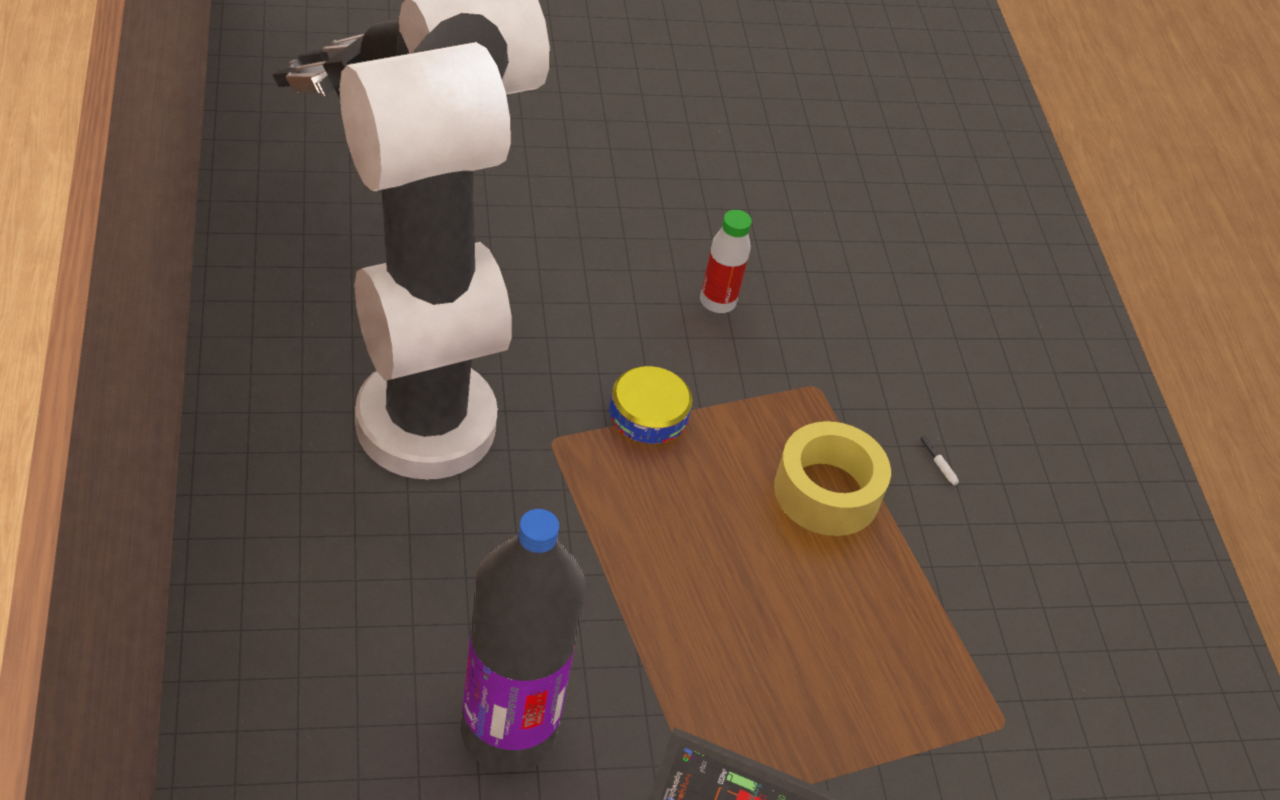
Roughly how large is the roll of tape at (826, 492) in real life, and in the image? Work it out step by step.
True size ≈ 11.9 cm
Edge pixels: (814, 531), (849, 426)
Size in the image = √((849 - 814)² + (531 - 426)²) = 111 px
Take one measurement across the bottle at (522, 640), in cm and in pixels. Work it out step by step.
True size ≈ 8.6 cm
Edge pixels: (470, 634), (574, 646)
Size in the image = √((574 - 470)² + (646 - 634)²) = 105 px
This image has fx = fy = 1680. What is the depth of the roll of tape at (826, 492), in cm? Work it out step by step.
Distance from the camera = focal length · true size / size in the image = 1680 · 11.9 / 111 = 180.1 cm
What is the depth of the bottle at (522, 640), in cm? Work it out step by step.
Distance from the camera = focal length · true size / size in the image = 1680 · 8.6 / 105 = 137.6 cm
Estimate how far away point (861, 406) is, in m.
1.834
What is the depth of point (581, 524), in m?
1.679
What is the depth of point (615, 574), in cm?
164.4
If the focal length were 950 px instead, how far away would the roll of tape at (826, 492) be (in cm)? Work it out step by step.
Distance from the camera = focal length · true size / size in the image = 950 · 11.9 / 111 = 101.8 cm
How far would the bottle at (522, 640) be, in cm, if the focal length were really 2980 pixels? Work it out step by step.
Distance from the camera = focal length · true size / size in the image = 2980 · 8.6 / 105 = 244.1 cm
